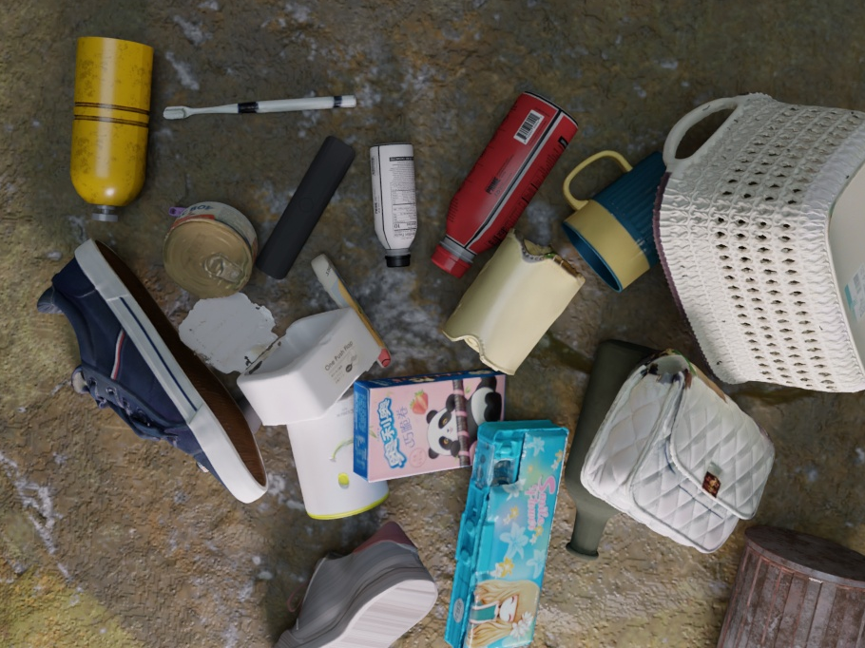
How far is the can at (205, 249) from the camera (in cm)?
82.7
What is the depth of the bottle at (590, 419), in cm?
82.5
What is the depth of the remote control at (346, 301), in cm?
84.1
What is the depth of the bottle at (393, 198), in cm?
82.5
